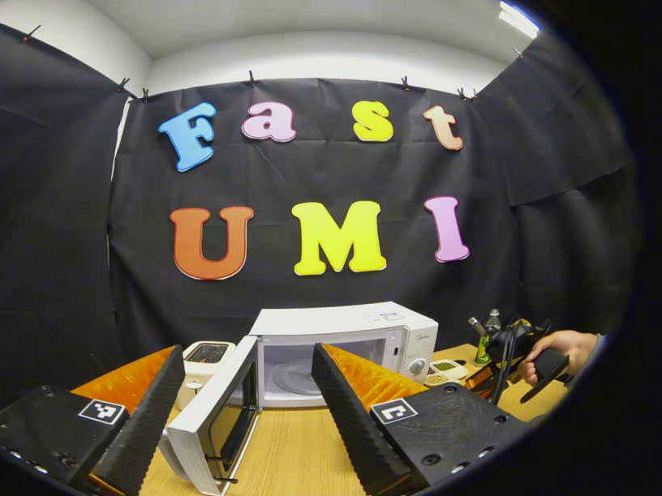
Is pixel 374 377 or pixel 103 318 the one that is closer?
pixel 374 377

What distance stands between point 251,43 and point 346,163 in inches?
55.55

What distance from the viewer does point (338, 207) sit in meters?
0.924

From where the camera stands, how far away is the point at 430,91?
107.1 cm

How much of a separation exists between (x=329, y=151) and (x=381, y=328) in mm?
757

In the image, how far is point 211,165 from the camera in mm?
852

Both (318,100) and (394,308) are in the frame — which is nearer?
(394,308)

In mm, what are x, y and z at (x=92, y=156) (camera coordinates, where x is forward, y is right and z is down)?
(570, -815, -381)

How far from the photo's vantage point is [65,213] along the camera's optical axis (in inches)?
18.94

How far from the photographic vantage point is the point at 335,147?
0.956 metres

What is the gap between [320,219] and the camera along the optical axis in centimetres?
90.5

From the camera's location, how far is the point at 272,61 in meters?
1.238

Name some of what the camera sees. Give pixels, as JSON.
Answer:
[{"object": "white microwave oven", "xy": [348, 347]}]

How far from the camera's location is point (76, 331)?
1.609 ft

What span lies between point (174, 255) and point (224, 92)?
0.845m

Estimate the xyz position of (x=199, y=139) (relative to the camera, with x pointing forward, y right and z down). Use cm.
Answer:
(84.7, -49.8, -49.7)

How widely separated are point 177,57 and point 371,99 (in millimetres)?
1495

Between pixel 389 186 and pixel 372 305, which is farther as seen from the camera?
pixel 389 186
